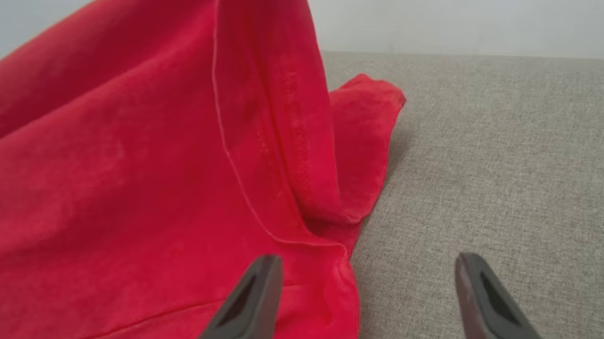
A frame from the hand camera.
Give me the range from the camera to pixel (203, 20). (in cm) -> 16.4 cm
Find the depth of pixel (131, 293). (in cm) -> 16.3 cm
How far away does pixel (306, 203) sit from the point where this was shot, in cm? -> 18.1 cm
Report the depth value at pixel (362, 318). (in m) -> 0.163 m
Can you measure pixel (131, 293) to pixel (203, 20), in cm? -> 9.8 cm
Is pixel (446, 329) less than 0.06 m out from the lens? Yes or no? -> no
